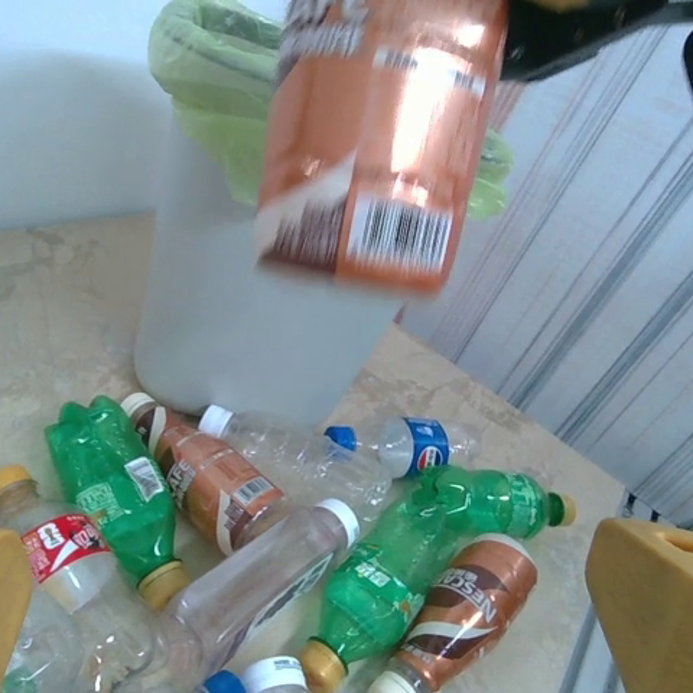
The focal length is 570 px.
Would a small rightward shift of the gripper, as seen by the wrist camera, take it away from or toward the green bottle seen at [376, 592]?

Toward

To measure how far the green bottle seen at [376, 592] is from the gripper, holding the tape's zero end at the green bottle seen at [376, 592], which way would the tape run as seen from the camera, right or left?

Left

